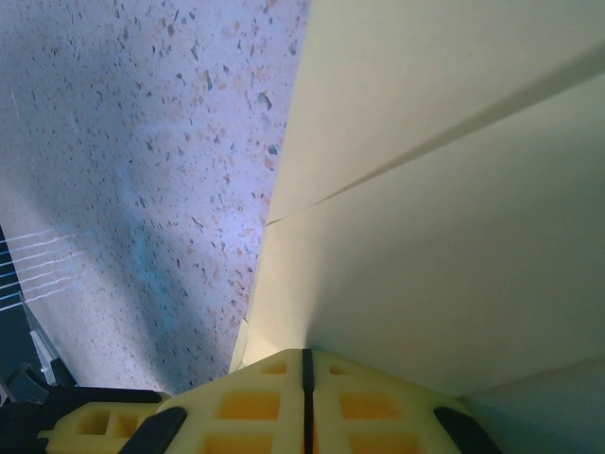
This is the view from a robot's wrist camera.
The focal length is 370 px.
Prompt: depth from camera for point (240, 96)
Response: 8.6 centimeters

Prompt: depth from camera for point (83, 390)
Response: 14.2 centimeters

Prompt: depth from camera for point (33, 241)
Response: 36.5 centimeters

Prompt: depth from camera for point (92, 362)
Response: 31.8 centimeters

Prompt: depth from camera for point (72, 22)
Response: 14.4 centimeters

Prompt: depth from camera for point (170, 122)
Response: 11.2 centimeters

